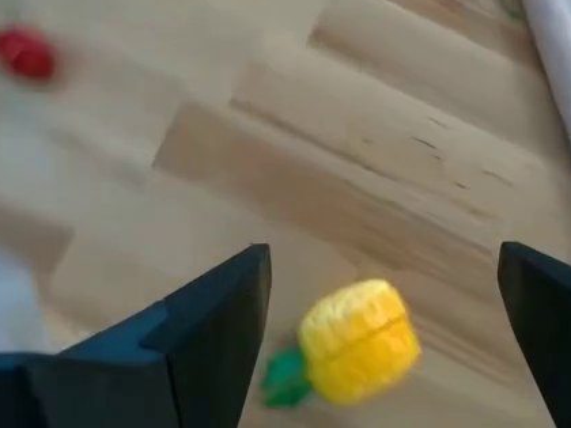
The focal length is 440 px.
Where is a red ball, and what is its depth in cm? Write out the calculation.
Pixel: (23, 49)
Endpoints: (24, 26), (24, 78)
Span in the image = 78 - 26 = 52 px
Real span ≈ 2.5 cm
Depth = focal length × real span / span in the image = 440 × 2.5 / 52 = 21.2 cm
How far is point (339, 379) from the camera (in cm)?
18.2
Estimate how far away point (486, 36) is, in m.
0.246
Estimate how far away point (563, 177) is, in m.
0.251
